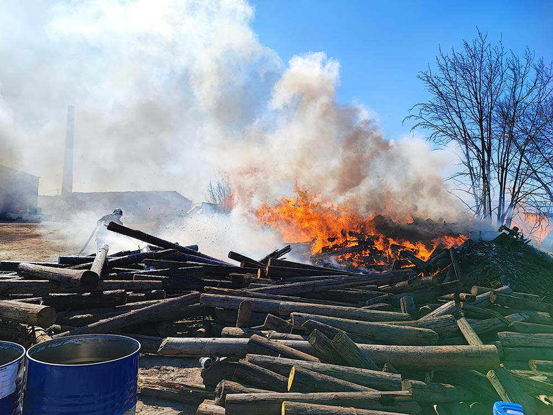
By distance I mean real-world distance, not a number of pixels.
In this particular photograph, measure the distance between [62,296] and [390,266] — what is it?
1031cm

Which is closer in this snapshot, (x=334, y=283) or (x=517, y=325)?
(x=517, y=325)

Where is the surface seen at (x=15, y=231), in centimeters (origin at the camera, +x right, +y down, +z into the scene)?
(-1850, 166, 2506)

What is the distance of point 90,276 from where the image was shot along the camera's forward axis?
6379mm

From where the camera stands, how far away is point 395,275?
8086 mm

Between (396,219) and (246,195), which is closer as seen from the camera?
(396,219)

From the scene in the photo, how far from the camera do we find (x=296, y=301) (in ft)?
21.7

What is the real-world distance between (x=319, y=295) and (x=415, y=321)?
2275mm

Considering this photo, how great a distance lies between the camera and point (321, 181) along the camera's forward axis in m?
18.3

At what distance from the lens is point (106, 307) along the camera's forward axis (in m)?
6.76

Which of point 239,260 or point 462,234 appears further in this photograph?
point 462,234

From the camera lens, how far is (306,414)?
3451 mm

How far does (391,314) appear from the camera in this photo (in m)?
5.75

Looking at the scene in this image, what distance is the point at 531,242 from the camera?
16.1m

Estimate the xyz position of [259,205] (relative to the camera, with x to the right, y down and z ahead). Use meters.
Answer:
(-0.94, -0.13, 19.14)

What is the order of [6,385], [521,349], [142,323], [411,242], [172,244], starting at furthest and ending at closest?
[411,242]
[172,244]
[142,323]
[521,349]
[6,385]

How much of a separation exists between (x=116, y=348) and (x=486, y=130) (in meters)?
18.9

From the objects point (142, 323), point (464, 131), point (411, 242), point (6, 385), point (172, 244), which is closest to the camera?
point (6, 385)

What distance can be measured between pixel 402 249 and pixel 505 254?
17.6 ft

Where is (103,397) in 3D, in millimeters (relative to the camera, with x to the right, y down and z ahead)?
(-1174, 1287, 2398)

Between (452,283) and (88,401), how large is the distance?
6776 mm

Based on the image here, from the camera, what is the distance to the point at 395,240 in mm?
14930

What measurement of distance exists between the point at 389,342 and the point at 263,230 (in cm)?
1347
